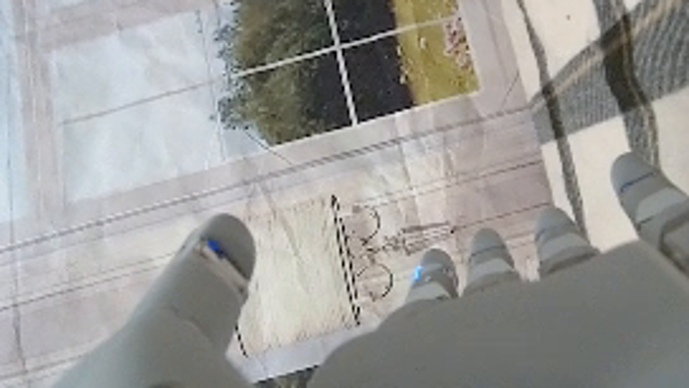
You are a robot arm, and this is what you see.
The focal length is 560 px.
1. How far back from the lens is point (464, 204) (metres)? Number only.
0.516
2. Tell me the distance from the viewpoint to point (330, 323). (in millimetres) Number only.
519
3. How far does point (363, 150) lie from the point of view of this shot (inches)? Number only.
21.1
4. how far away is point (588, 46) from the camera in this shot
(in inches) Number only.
11.6
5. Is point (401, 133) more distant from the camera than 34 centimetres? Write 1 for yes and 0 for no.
1
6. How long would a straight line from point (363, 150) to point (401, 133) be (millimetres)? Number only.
39
